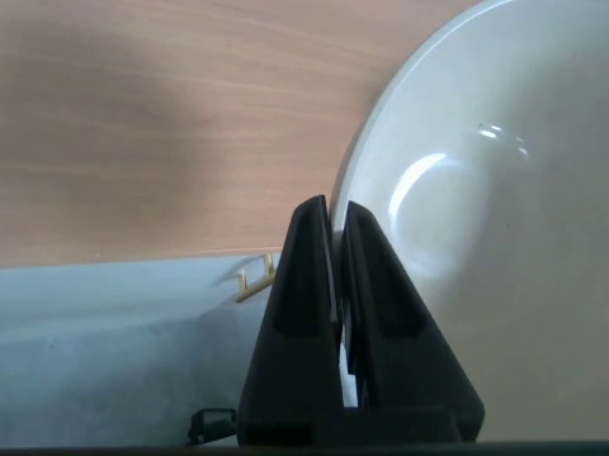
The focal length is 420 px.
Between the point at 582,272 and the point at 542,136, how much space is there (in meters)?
0.056

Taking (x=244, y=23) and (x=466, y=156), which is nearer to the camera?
(x=466, y=156)

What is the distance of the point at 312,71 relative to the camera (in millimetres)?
384

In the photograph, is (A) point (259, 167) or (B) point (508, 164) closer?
(B) point (508, 164)

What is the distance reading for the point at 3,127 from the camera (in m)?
0.239

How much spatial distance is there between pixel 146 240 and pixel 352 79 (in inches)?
10.22

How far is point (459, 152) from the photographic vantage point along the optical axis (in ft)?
0.531

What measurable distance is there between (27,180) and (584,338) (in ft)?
0.936

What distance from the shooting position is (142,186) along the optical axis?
266 mm

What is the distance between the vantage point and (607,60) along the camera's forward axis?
0.134m

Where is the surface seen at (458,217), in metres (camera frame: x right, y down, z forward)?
(0.063, -0.004, 0.169)

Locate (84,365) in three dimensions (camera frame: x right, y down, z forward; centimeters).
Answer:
(-48.4, 30.3, 89.3)

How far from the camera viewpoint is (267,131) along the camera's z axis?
0.331 metres

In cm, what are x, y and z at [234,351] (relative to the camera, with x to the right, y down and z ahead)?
(-18.1, 31.6, 104.7)

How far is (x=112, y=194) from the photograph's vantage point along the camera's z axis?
25.5 cm

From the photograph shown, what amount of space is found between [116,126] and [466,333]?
0.245 metres

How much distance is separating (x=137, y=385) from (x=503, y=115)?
982 mm

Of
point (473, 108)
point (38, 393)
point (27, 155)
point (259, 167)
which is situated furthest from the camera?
point (38, 393)

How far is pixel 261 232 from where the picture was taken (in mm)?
295

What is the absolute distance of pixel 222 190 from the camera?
0.293 metres

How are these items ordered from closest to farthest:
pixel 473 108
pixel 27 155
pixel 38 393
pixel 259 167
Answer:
1. pixel 473 108
2. pixel 27 155
3. pixel 259 167
4. pixel 38 393

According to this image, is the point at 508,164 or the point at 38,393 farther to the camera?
the point at 38,393

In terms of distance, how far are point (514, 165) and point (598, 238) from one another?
0.042 metres
